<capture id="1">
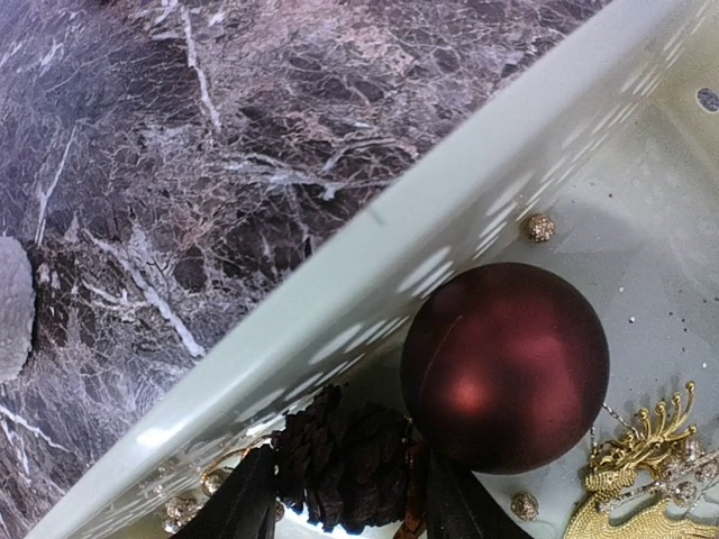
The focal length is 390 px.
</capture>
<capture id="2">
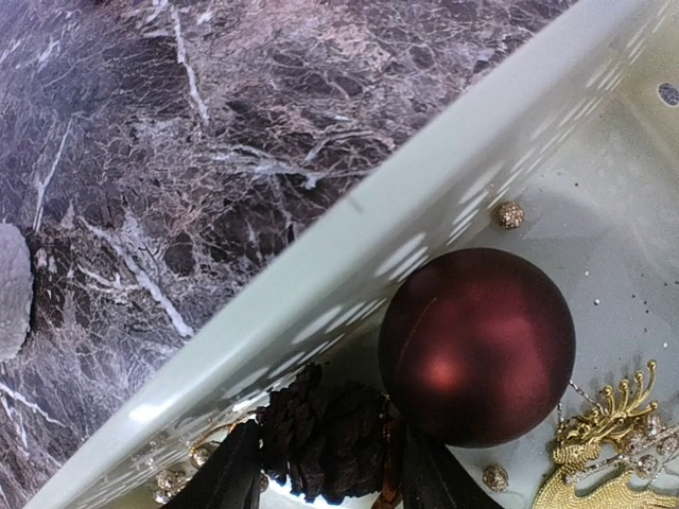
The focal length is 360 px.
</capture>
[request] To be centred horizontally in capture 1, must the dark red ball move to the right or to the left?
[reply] left
